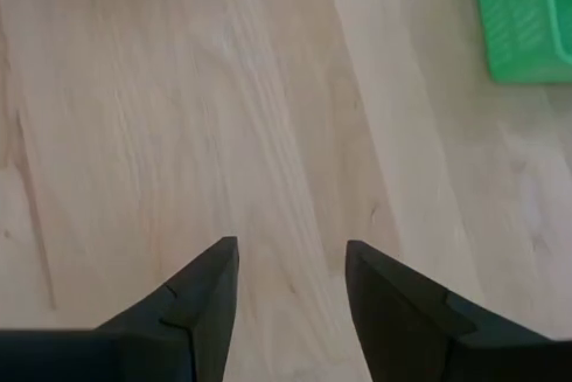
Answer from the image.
> Aligning with the green basket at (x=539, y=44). Lateral correction? Vertical correction?
Right by 144 millimetres / up by 57 millimetres.
> How far does the arm still need to advance before the fingertips are even with the green basket?
126 millimetres.
